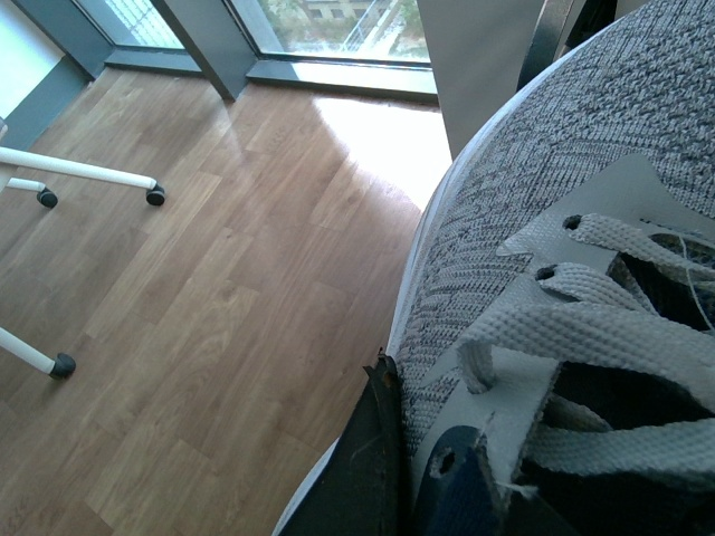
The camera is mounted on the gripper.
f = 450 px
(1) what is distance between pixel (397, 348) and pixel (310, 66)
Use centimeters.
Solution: roughly 128.3cm
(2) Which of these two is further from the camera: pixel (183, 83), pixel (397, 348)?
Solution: pixel (183, 83)
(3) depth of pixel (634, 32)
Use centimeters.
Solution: roughly 11.1cm
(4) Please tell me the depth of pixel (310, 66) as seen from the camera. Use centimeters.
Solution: roughly 123.0cm
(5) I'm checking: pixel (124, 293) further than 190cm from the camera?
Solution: no
